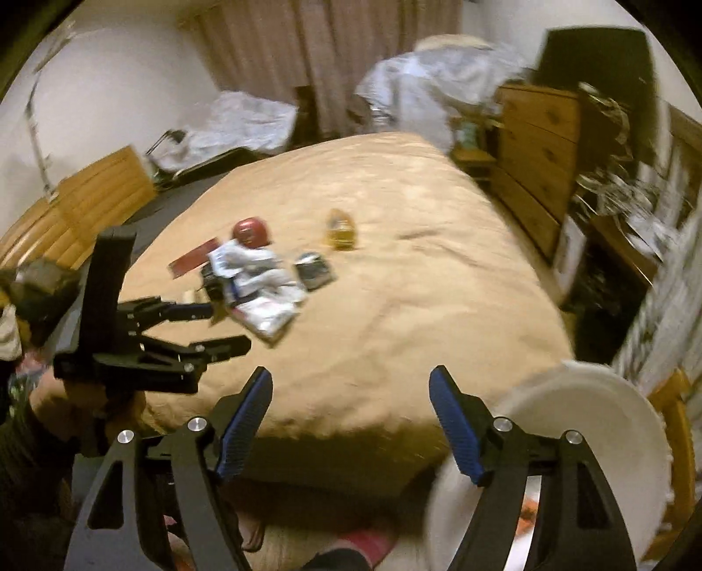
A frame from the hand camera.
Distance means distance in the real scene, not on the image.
From the point at <166, 220> to the point at <266, 397> it is 49 inches.
From the point at <312, 424> to the point at <173, 356> it is 6 inches.
From the point at <328, 94> to the point at <513, 221> it is 77 inches.
The point at <166, 220> and the point at <513, 221> differ in depth, and the closer of them is the point at <166, 220>.
The range from the camera to the point at <173, 356> is 6 inches.
